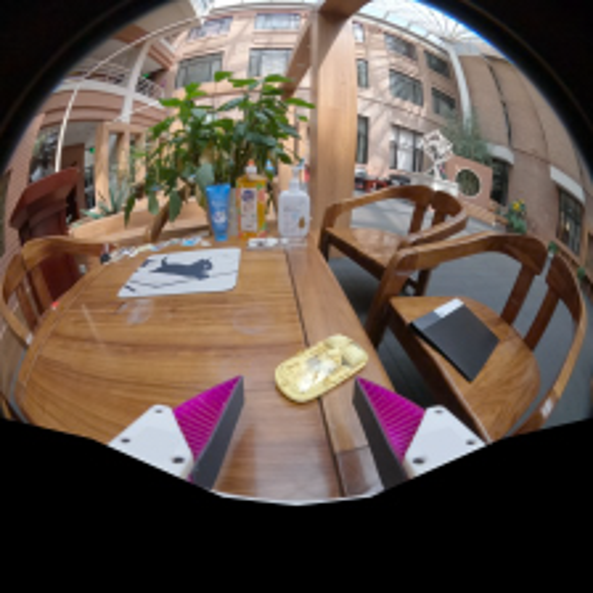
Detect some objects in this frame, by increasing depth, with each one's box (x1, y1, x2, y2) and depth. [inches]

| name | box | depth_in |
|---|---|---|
| white placemat | [119, 249, 241, 296] | 17.9 |
| black notebook | [410, 299, 498, 381] | 21.2 |
| yellow liquid bottle | [236, 161, 267, 238] | 21.5 |
| blue tube | [206, 183, 230, 241] | 22.0 |
| white pump bottle | [278, 167, 310, 238] | 23.0 |
| wooden chair | [320, 185, 469, 294] | 40.4 |
| white sculpture | [421, 130, 453, 180] | 163.8 |

